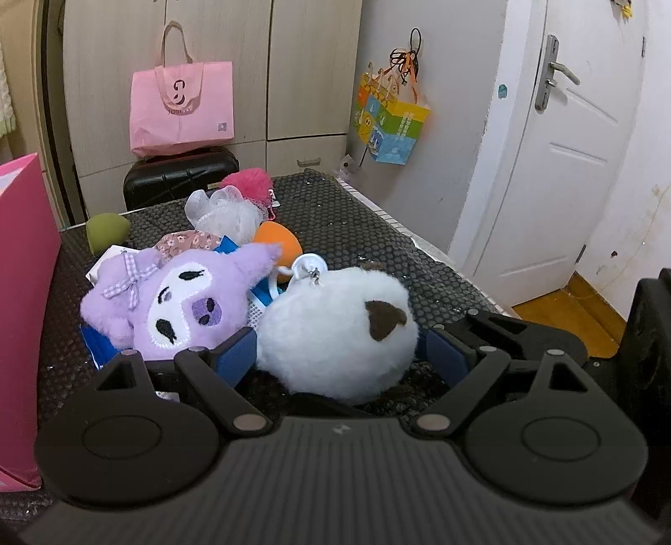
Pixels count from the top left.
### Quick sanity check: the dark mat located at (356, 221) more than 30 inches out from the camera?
no

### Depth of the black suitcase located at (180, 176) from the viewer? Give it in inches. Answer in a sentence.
The depth is 29.8 inches.

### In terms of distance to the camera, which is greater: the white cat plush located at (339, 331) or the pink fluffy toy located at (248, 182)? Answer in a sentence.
The pink fluffy toy is the farther one.

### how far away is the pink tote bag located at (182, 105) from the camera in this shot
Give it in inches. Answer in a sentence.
The pink tote bag located at (182, 105) sits about 28.8 inches away.

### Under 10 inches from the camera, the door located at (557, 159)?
no

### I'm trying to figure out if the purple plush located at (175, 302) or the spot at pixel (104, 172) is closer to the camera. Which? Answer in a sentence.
It looks like the purple plush located at (175, 302) is nearer.

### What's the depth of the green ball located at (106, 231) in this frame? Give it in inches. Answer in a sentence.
Its depth is about 9.3 inches.

